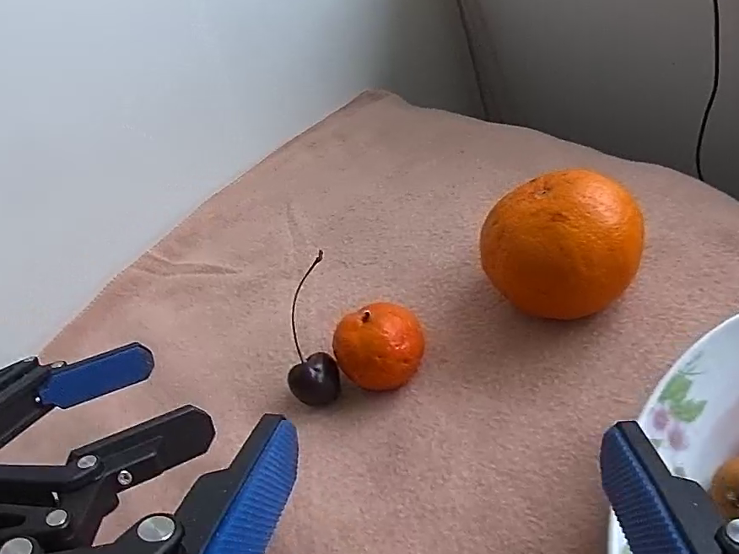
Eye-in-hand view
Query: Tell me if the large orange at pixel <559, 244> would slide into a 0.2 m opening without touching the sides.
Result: Yes.
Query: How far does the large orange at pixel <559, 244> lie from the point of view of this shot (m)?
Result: I'd estimate 0.198 m.
